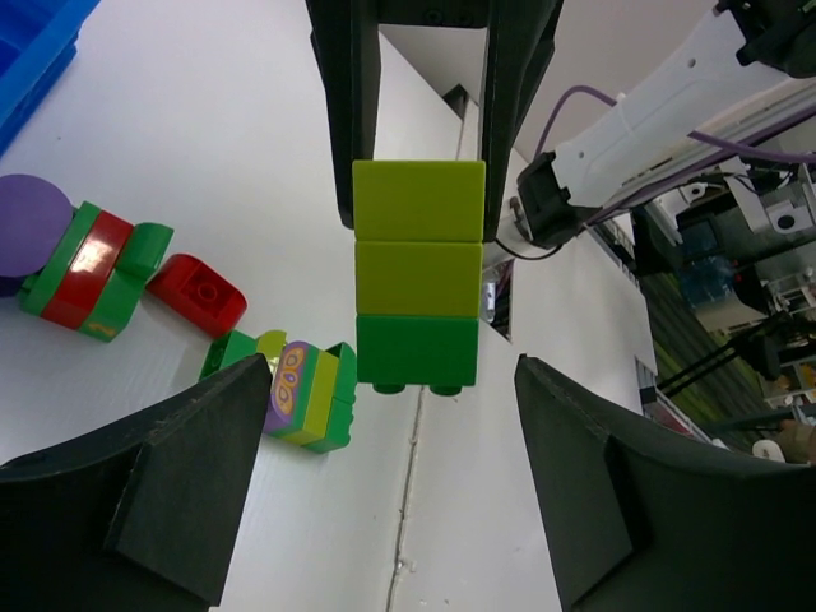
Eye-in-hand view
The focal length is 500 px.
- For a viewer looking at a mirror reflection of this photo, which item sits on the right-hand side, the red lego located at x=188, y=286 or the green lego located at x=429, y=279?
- the red lego
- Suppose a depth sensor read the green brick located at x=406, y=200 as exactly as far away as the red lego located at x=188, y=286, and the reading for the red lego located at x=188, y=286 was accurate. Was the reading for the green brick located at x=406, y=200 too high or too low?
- too high
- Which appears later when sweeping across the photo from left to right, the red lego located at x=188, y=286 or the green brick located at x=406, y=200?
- the green brick
